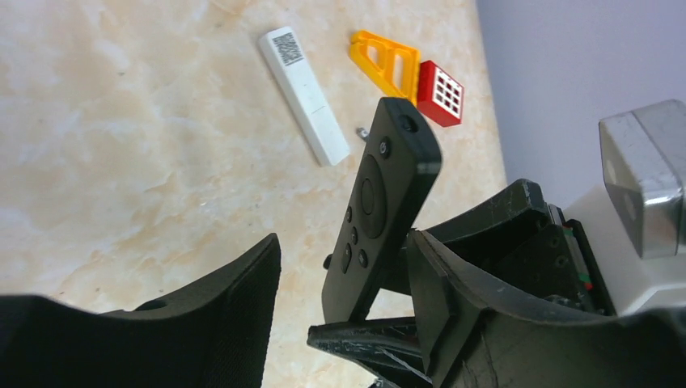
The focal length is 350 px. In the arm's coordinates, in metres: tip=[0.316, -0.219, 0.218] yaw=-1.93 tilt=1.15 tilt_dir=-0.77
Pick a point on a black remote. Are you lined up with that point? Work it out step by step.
Black remote: at (378, 206)
Going straight down, the gripper lands at: (348, 239)
Error right in the picture ≈ -0.008 m, ignoring height (the point only appears right of the landing spot because of the viewpoint)
Error up in the picture ≈ 0.012 m
Picture right, in the arm's axes = (cos(yaw), sin(yaw)) = (cos(-1.93), sin(-1.93)) = (-0.352, -0.936)
Picture up, in the arm's axes = (-sin(yaw), cos(yaw)) = (0.936, -0.352)
Move = error right * picture right + error up * picture up = -0.008 * (-0.352, -0.936) + 0.012 * (0.936, -0.352) = (0.014, 0.003) m
New position = tip + move = (0.316, -0.219) + (0.014, 0.003) = (0.330, -0.216) m
Distance to move = sqrt(0.014^2 + 0.003^2) = 0.014 m
Lined up (within 0.02 m)? 0.014 < 0.02, so yes
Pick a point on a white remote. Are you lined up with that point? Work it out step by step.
White remote: at (303, 95)
Going straight down, the gripper lands at: (348, 239)
Error right in the picture ≈ 0.096 m, ignoring height (the point only appears left of the landing spot because of the viewpoint)
Error up in the picture ≈ 0.146 m
Picture right, in the arm's axes = (cos(yaw), sin(yaw)) = (cos(-1.93), sin(-1.93)) = (-0.352, -0.936)
Picture up, in the arm's axes = (-sin(yaw), cos(yaw)) = (0.936, -0.352)
Move = error right * picture right + error up * picture up = 0.096 * (-0.352, -0.936) + 0.146 * (0.936, -0.352) = (0.103, -0.141) m
New position = tip + move = (0.316, -0.219) + (0.103, -0.141) = (0.419, -0.360) m
Distance to move = sqrt(0.103^2 + (-0.141)^2) = 0.175 m
Lined up (within 0.02 m)? 0.175 >= 0.02, so no
